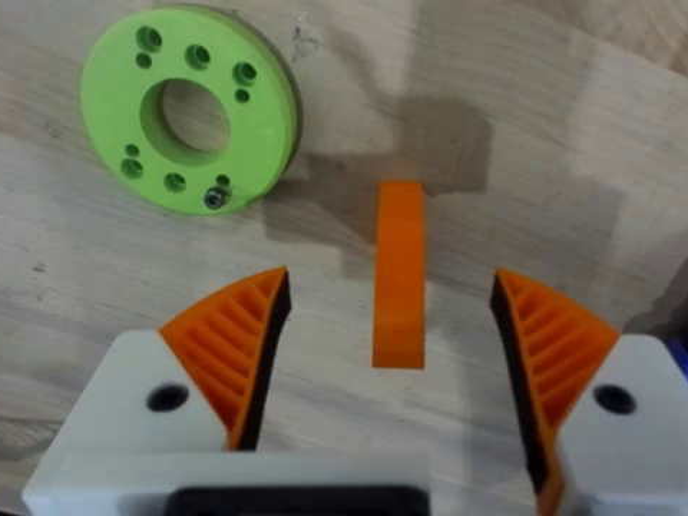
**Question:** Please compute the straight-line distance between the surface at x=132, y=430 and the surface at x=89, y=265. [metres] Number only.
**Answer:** 0.205

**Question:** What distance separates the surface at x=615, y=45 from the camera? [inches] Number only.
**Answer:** 8.3

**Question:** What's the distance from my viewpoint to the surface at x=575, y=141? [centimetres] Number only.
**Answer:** 23.4

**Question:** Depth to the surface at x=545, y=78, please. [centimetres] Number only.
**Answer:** 22.1

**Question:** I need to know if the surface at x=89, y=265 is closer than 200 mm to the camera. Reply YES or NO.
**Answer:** NO

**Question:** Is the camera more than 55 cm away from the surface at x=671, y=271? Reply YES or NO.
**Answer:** NO

